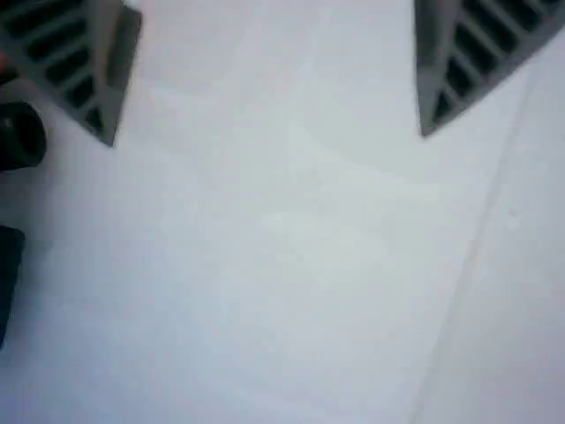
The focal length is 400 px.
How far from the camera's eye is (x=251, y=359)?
227mm

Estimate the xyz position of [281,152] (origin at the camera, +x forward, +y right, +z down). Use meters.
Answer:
(0.226, 0.005, -0.031)

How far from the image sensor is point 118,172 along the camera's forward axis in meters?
0.215

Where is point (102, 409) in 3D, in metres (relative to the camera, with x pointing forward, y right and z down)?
(0.217, -0.092, 0.109)

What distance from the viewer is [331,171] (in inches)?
9.06

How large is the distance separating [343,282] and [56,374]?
164mm

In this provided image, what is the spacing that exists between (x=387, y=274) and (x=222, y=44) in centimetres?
16.0

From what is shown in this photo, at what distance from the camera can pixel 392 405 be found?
0.779 feet

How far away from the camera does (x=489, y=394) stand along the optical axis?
0.245 meters

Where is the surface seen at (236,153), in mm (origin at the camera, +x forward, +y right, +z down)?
(223, -21, -30)

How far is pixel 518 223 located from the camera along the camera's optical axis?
245 mm

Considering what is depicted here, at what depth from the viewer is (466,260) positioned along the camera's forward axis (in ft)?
0.792

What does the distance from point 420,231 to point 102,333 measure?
187 mm

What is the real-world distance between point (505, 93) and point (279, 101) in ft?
0.450

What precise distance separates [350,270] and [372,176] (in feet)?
0.185

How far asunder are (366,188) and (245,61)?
0.099 m

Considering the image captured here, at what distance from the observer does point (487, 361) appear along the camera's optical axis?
0.244m

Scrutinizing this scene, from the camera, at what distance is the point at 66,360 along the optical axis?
0.214 m
